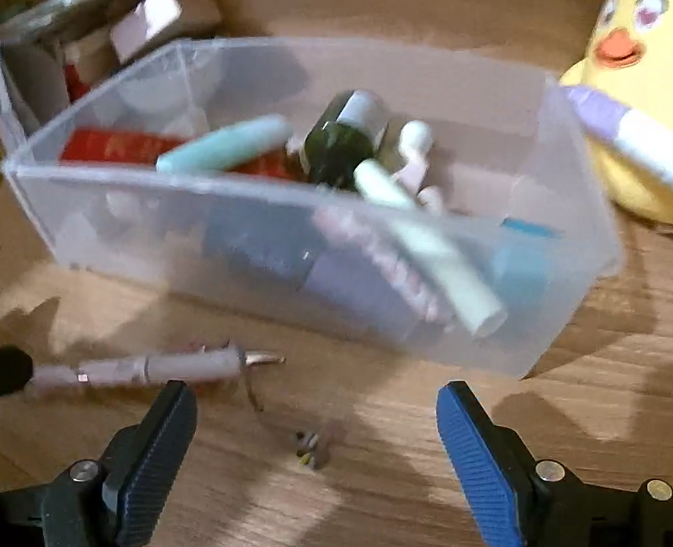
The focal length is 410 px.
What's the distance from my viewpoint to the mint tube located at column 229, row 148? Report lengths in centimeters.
In camera coordinates, the mint tube located at column 229, row 148 has a depth of 18.8 cm.
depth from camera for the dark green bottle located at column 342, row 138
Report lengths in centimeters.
The camera sees the dark green bottle located at column 342, row 138 at a depth of 20.5 cm.
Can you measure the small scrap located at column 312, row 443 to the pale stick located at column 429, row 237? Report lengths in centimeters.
Going straight from the small scrap located at column 312, row 443 to the pale stick located at column 429, row 237 covers 8.3 cm.
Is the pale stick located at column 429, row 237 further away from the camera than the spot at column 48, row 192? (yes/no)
no
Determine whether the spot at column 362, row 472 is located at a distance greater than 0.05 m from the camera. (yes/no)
yes
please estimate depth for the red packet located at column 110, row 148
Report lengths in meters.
The camera sees the red packet located at column 110, row 148 at a depth of 0.185 m.
